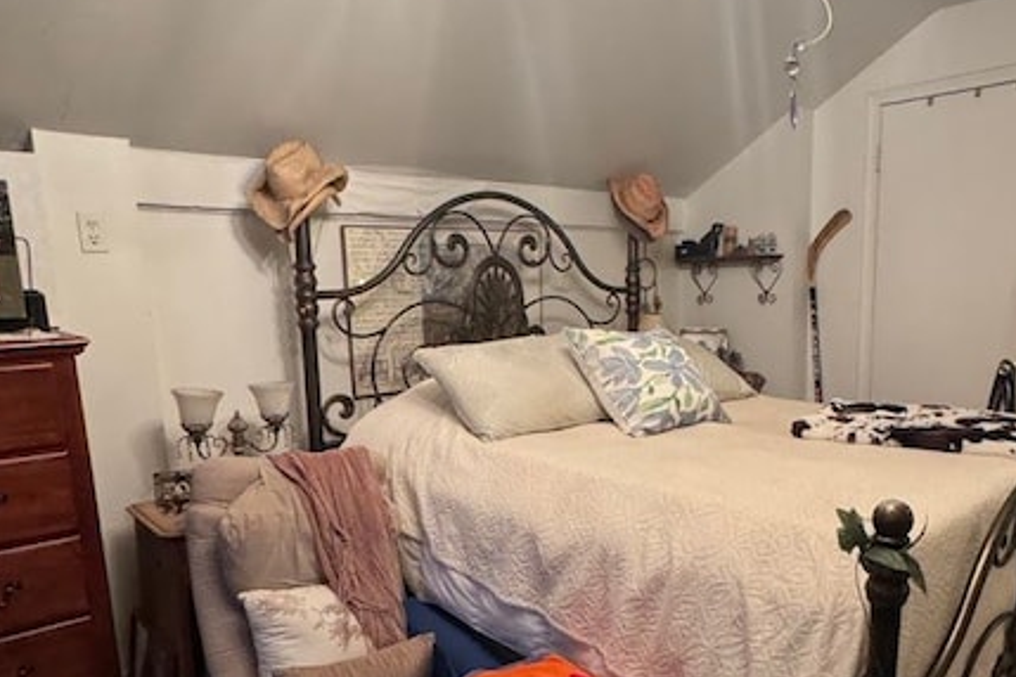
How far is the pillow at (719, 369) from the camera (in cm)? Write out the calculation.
Opposite edges: (680, 336), (745, 400)
Physical span: about 33.3 cm
Span in pixels = sqrt((745 - 680)^2 + (400 - 336)^2) = 91 px
Focal length: about 860 px
Distance from the camera = focal length * physical span / span in pixels = 860 * 33.3 / 91 = 314.7 cm
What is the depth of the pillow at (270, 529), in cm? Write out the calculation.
Opposite edges: (266, 460), (293, 588)
Physical span: about 32.0 cm
Span in pixels = sqrt((293 - 266)^2 + (588 - 460)^2) = 131 px
Distance from the camera = focal length * physical span / span in pixels = 860 * 32.0 / 131 = 210.1 cm
